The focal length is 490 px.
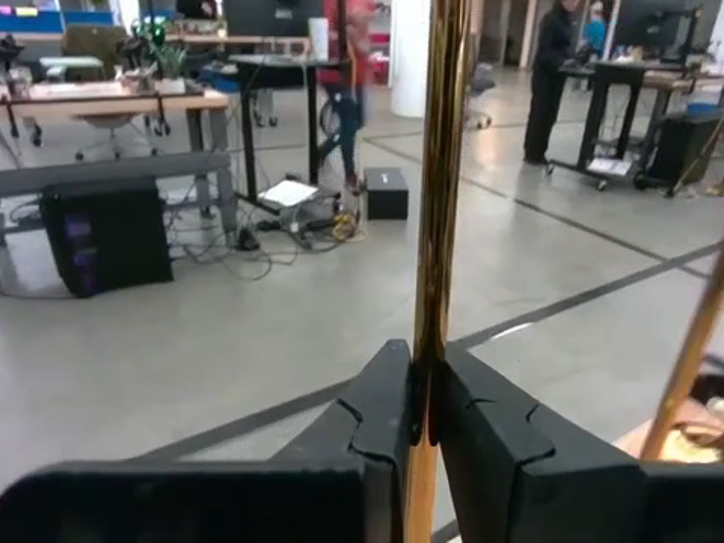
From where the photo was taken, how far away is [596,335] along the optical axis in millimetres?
2121

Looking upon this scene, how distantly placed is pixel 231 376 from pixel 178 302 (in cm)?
65.3

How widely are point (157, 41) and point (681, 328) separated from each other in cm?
289.4

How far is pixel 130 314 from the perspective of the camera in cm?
225.1

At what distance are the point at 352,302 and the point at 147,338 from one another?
91.9 cm

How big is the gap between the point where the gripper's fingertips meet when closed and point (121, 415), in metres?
1.847

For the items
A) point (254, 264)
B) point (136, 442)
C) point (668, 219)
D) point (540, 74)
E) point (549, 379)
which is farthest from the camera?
point (540, 74)

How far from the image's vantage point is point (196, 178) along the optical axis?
281.5 centimetres

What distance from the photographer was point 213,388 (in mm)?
1817

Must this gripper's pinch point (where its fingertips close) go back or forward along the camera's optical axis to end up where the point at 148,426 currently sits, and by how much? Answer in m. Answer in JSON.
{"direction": "forward", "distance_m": 1.535}

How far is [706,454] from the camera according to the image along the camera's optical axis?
0.764ft

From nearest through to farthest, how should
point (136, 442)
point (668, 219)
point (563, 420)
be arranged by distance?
point (563, 420) < point (136, 442) < point (668, 219)

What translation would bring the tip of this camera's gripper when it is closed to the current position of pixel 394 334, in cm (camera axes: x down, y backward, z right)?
(25.5, -203.5, 13.0)

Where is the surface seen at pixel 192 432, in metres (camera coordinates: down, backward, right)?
(0.530, -1.617, -0.559)

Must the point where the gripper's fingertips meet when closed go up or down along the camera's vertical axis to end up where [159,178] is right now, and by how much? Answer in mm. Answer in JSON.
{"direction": "up", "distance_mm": 495}

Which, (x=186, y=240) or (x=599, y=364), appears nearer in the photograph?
(x=599, y=364)

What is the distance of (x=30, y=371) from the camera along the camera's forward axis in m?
1.884

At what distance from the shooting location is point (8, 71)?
7.669 ft

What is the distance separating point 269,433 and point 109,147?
3448 mm

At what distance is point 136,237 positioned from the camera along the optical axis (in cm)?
235.5

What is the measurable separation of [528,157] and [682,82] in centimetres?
129.4

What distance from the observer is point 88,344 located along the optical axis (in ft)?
6.683

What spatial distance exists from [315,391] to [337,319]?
490 mm

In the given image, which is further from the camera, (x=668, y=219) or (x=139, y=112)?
(x=668, y=219)

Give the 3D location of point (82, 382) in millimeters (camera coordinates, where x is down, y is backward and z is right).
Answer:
(413, -1835, -1040)

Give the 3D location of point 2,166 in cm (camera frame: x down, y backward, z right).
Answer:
(-54.4, -257.9, -186.6)

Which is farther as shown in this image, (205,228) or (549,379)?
(205,228)
